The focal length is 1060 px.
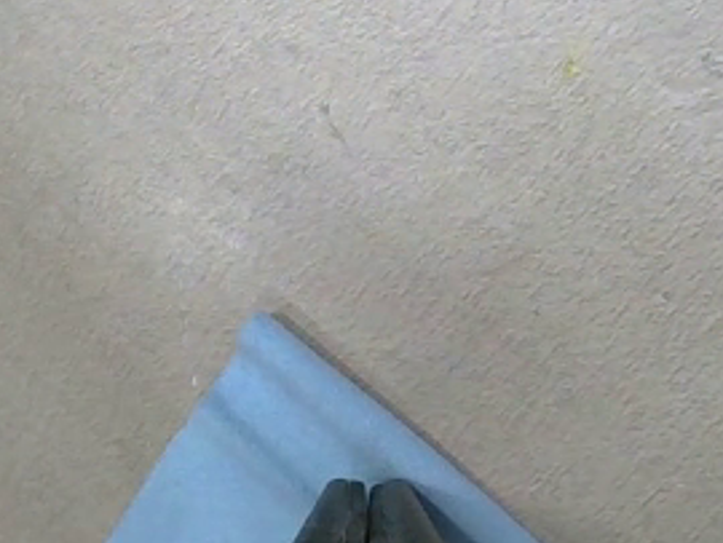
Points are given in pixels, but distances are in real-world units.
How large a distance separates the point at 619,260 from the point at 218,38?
64mm

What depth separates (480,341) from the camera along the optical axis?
0.14 m

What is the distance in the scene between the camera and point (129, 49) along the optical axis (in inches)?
6.19

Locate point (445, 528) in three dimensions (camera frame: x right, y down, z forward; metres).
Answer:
(0.012, 0.037, 0.147)

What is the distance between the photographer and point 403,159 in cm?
14.4

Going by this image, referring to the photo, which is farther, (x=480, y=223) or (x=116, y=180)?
(x=116, y=180)

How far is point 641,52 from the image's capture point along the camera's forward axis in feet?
0.43

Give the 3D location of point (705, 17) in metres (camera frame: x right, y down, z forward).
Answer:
(0.041, -0.030, 0.128)

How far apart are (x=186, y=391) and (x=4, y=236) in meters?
0.04

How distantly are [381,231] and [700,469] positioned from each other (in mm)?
53

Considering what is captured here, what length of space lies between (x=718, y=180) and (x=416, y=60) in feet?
0.14

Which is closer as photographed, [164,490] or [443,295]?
[443,295]

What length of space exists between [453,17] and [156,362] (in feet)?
0.22

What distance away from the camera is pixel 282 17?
0.15 meters

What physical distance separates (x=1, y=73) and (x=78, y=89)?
0.01 meters

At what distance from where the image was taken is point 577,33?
0.13m

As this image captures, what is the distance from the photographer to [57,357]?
170 millimetres

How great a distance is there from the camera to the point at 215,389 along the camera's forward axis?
159mm

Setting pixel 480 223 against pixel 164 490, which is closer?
pixel 480 223

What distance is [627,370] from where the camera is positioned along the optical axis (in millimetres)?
136

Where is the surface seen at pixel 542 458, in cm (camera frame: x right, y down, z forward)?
(2.5, 2.6, 14.2)
